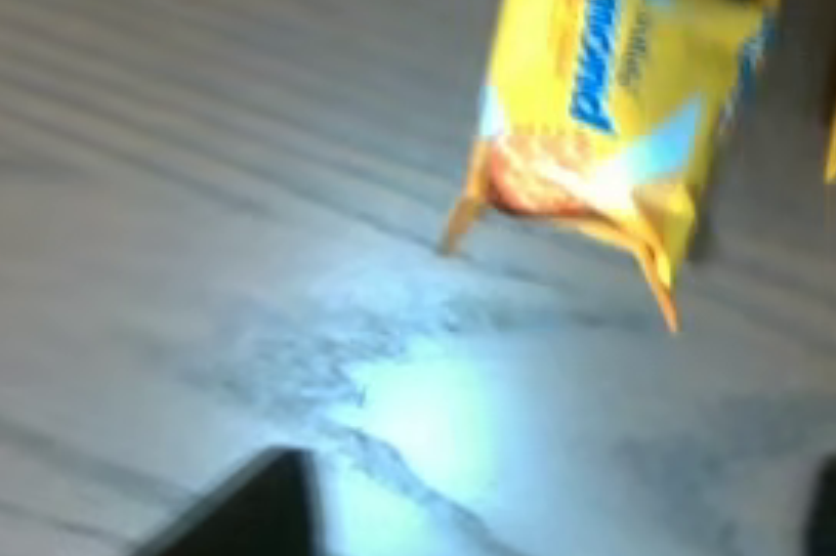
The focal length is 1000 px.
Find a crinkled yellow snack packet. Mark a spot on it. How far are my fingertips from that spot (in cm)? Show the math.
Where the fingertips would meet: at (546, 501), depth: about 9.5 cm
Crinkled yellow snack packet: at (625, 41), depth: about 18.6 cm
Forward = object depth - fingertip depth = 18.6 - 9.5 = 9.1 cm
Right of the fingertips: about 1.4 cm
Down from the fingertips: about -5.4 cm
Distance = sqrt(forward^2 + right^2 + down^2) = sqrt(9.1^2 + 1.4^2 + (-5.4)^2) = 10.7 cm
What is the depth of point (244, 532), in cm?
7.5
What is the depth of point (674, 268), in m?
0.193
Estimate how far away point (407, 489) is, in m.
0.230
